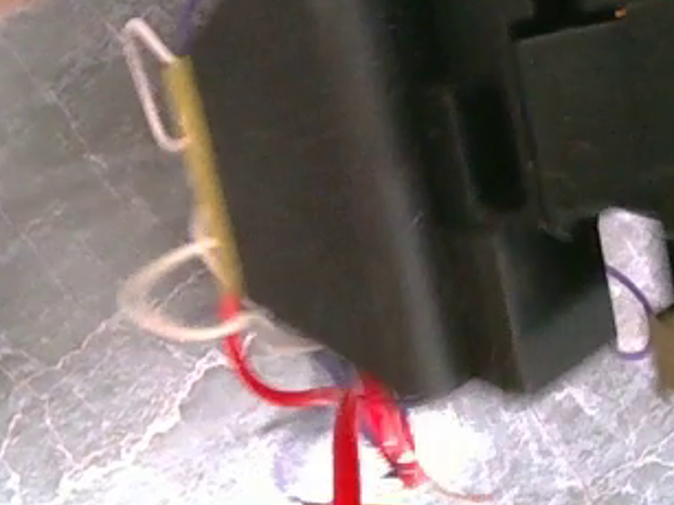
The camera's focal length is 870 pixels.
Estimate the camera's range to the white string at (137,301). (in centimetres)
I'd say 17.7 centimetres.
